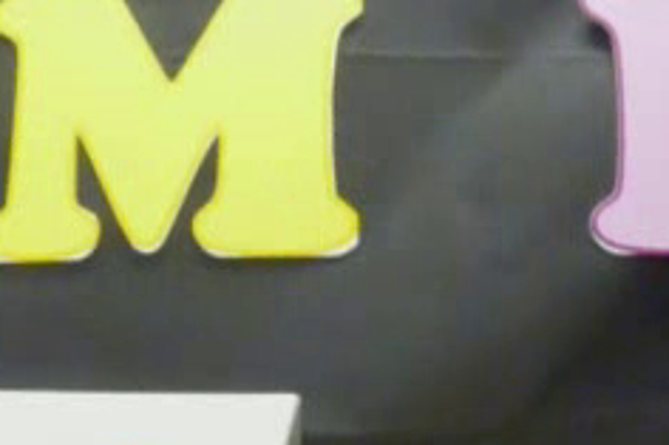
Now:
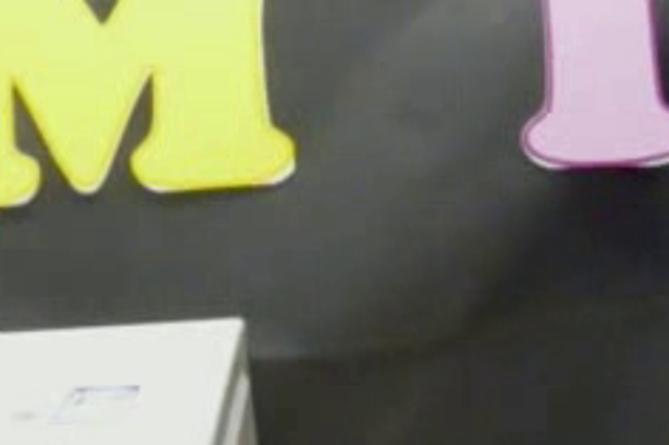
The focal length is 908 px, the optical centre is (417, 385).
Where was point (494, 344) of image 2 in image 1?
[552, 429]
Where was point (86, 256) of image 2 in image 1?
[142, 316]
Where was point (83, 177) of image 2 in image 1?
[143, 236]
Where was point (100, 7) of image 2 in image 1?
[169, 62]
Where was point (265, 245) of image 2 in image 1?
[324, 317]
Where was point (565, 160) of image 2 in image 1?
[633, 246]
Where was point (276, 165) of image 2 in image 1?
[339, 237]
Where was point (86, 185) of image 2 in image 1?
[146, 245]
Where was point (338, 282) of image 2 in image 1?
[397, 360]
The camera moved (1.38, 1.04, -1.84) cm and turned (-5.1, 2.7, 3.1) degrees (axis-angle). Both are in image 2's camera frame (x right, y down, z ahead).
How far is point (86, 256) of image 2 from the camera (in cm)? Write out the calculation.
In image 1: (142, 316)
Lens distortion: too large to triangulate
Depth ≈ 83.0 cm
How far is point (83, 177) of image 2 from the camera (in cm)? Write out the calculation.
In image 1: (143, 236)
Lens distortion: too large to triangulate
Depth ≈ 80.9 cm
